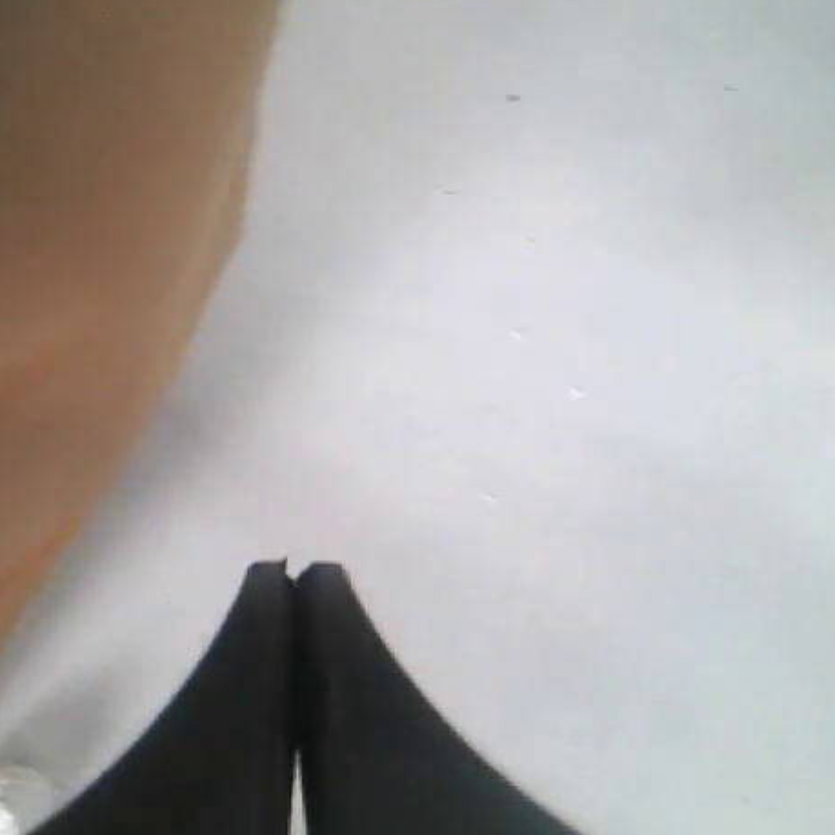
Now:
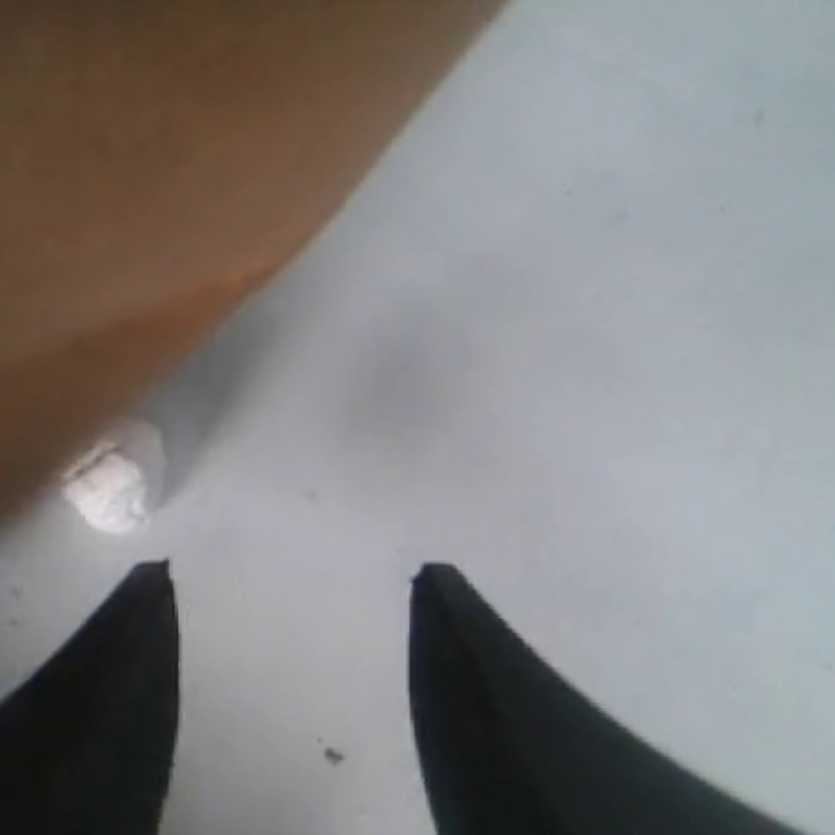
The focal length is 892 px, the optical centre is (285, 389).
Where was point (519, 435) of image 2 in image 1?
hidden
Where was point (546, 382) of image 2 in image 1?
[366, 556]
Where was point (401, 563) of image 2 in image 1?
hidden
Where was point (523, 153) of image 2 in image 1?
[333, 388]
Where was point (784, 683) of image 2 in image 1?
[579, 762]
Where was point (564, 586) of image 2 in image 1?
hidden
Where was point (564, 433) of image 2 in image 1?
[384, 592]
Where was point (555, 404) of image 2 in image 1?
[375, 571]
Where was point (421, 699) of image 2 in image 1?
on the gripper
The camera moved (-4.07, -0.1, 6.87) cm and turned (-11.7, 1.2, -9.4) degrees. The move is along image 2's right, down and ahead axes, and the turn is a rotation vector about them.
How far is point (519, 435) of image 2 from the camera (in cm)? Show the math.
In image 1: hidden, so can't triangulate
Estimated depth ≈ 18.2 cm
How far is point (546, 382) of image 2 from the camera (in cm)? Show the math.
In image 1: (366, 556)
Lens distortion: small
Corrected for the turn = (366, 556) rotated by (11.7, -1.2, 9.4) degrees = (333, 382)
Disparity in x = 333 - 546 = -213 px
Pixels from centre = 333 - 285 = 48 px
Depth = (focal length × move right - pixels from centre × move ahead) / disparity = (892 × (-4.07) - 48 × 6.87) / (-213) = (-3630.44 - 329.76) / (-213) = -3960.2 / (-213) = 18.6 cm
